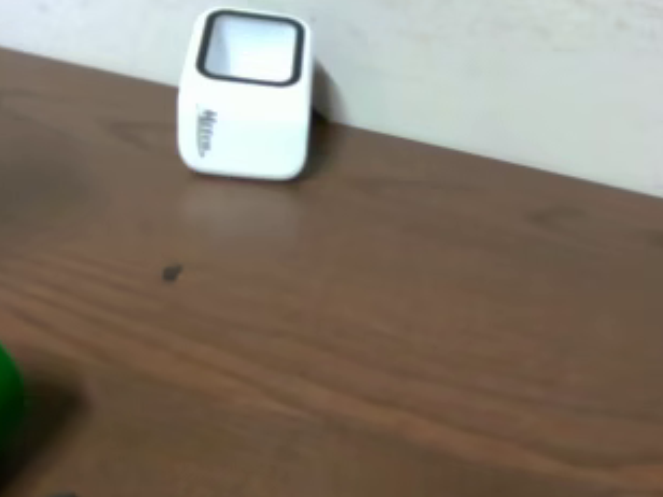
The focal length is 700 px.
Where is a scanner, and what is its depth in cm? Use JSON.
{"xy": [248, 93], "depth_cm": 46.7}
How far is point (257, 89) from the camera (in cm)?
46.9
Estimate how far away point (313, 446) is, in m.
0.303
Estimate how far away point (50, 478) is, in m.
0.269
